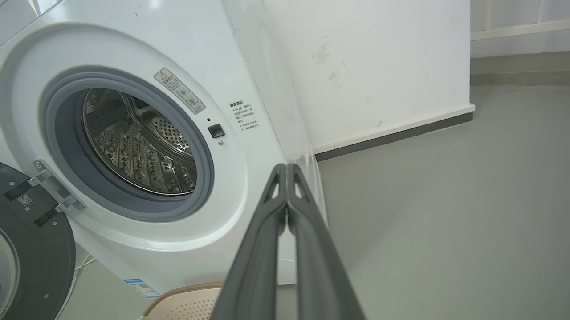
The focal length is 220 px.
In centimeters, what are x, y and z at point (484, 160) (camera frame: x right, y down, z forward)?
(68.4, 0.5, 72.8)

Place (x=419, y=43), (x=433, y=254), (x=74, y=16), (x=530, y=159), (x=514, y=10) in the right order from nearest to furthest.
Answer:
(x=74, y=16) → (x=433, y=254) → (x=530, y=159) → (x=419, y=43) → (x=514, y=10)

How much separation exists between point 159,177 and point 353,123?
2.641 feet

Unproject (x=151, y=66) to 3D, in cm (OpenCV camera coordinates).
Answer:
(-20.0, -14.0, 32.6)

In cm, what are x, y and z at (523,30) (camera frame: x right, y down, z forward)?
(120.8, -64.8, 102.0)

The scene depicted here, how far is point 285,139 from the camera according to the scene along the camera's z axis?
41.4 centimetres

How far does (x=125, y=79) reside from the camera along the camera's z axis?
1.103 ft

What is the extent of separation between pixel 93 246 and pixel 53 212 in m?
0.152

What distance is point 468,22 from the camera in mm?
725

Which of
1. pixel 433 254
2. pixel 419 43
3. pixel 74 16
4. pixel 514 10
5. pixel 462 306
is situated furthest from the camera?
pixel 514 10

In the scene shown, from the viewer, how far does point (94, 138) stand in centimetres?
52.2

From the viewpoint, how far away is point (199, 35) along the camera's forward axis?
11.15 inches

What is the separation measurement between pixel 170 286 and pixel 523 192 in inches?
40.93

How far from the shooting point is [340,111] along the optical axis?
37.85 inches

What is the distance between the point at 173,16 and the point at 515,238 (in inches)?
32.18

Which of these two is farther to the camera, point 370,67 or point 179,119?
point 370,67

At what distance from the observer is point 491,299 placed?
0.418m

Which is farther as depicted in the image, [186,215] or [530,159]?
[530,159]

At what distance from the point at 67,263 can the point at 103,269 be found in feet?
2.175

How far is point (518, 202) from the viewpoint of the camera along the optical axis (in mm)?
563

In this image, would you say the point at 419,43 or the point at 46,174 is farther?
the point at 419,43

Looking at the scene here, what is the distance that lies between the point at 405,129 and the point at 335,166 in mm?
338

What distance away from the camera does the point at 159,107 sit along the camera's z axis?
0.357m
